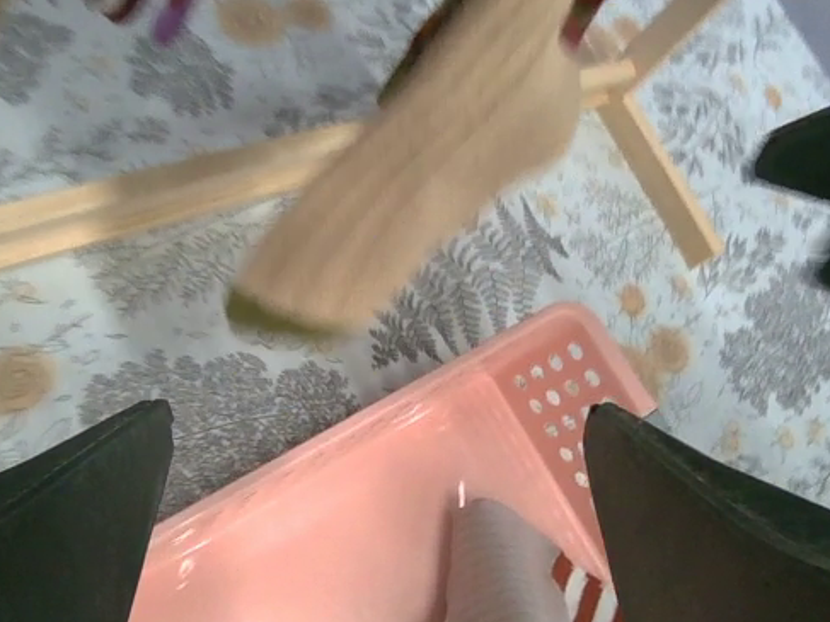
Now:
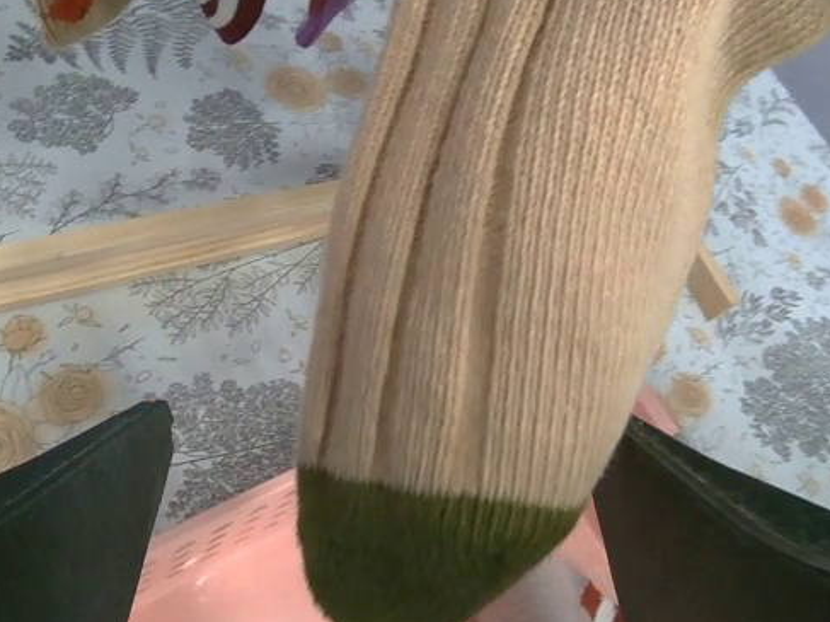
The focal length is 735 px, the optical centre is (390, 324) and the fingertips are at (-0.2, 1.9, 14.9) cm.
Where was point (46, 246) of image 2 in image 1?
out of view
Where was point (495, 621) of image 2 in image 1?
[463, 602]
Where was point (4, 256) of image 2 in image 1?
out of view
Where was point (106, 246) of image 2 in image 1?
[49, 218]
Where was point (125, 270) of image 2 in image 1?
[67, 240]
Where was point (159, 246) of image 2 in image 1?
[105, 212]
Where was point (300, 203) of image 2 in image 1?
[260, 158]
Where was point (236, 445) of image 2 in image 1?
[193, 426]
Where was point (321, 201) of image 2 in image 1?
[282, 155]
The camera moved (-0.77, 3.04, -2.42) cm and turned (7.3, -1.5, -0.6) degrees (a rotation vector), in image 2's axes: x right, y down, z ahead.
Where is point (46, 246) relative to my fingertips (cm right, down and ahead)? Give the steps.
In image 1: out of view, so can't triangulate
Depth ≈ 32.5 cm
Right of the camera = (x - centre x) × depth / focal length = (46 - 390) × 32.5 / 735 = -15.2 cm
Down from the camera = (y - centre y) × depth / focal length = (246 - 324) × 32.5 / 735 = -3.4 cm
From the fingertips = (right, down, depth) - fingertips = (-15.2, -3.4, 32.5) - (-0.2, 1.9, 14.9) = (-15.0, -5.3, 17.6) cm
Would the fingertips close on that exact spot? no
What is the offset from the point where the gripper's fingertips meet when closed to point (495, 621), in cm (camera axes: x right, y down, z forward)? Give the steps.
In image 1: (463, 602)
Lens distortion: small
Corrected for the turn = (463, 602) rotated by (-7.3, 1.5, 0.6) degrees = (484, 717)
Parallax in y = 717 - 621 = 96 px
Pixels from centre = 717 - 324 = 393 px
Depth = (focal length × move down - pixels from centre × move ahead) / parallax = (735 × 3.04 - 393 × (-2.42)) / 96 = (2234.4 - (-951.06)) / 96 = 3185.46 / 96 = 33.2 cm
Right of the camera = (x - centre x) × depth / focal length = (495 - 390) × 33.2 / 735 = 4.7 cm
Down from the camera = (y - centre y) × depth / focal length = (621 - 324) × 33.2 / 735 = 13.4 cm
From the fingertips = (right, down, depth) - fingertips = (4.7, 13.4, 33.2) - (-0.2, 1.9, 14.9) = (4.9, 11.5, 18.3) cm
Would the fingertips close on that exact spot? no
